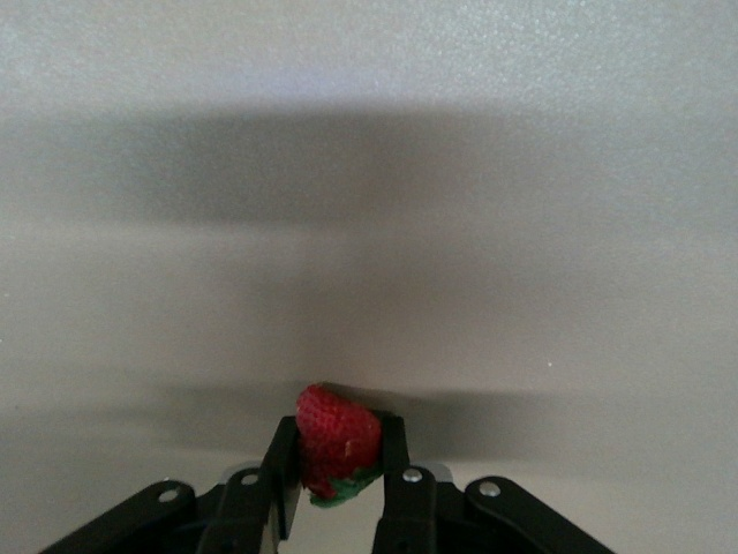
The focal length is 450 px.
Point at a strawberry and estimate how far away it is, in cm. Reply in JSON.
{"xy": [339, 432], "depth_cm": 13.9}
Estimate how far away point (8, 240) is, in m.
0.14
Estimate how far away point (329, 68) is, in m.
0.11
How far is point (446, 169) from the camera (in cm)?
12.1
